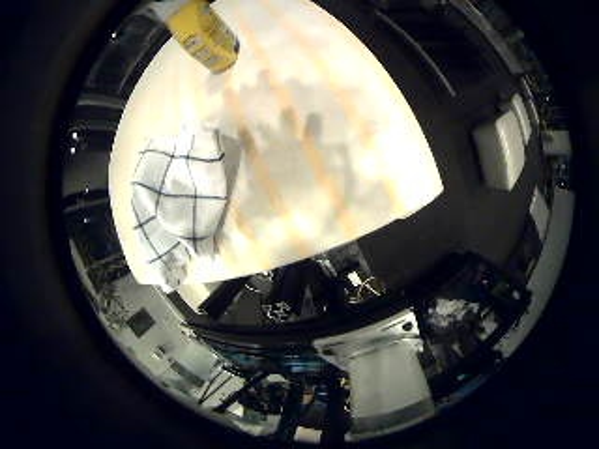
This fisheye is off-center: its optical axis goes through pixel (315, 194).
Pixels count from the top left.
Question: Can you tell how far pixel x=300, y=298 is from the camera?
Answer: Pixel x=300, y=298 sits 20.0 centimeters from the camera.

Question: Give the 3D distance separating pixel x=390, y=217 and pixel x=300, y=298.
Answer: Taking depth into account, pixel x=390, y=217 and pixel x=300, y=298 are 19.9 centimeters apart.

Question: If I'm looking through this camera, how far away is pixel x=321, y=251?
Answer: The image puts pixel x=321, y=251 at a depth of 16.7 centimeters.

